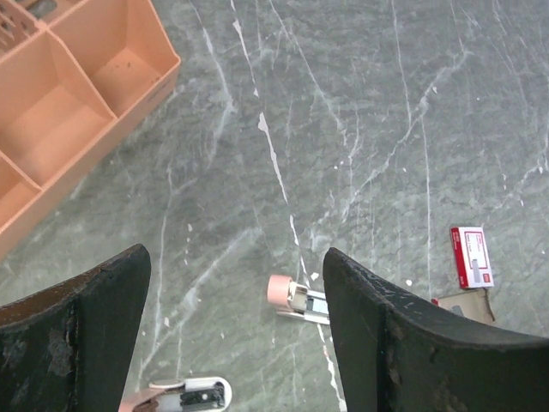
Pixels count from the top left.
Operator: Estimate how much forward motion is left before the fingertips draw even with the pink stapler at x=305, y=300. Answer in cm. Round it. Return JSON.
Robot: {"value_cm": 7}
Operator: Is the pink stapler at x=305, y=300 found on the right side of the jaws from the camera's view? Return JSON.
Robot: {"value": true}
